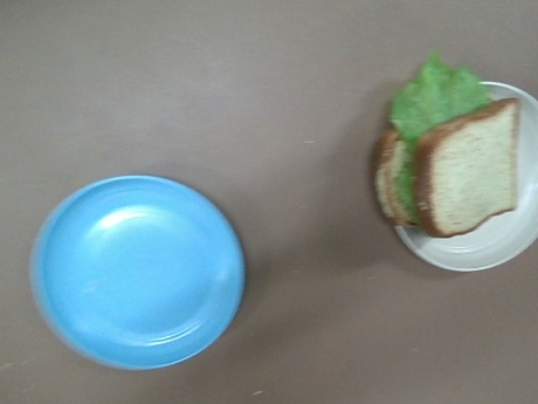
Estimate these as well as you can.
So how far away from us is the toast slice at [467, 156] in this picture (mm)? 419 millimeters
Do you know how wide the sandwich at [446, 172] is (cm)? 13 centimeters
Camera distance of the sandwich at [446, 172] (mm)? 411 millimeters
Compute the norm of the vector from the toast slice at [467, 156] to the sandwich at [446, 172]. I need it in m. 0.03 meters
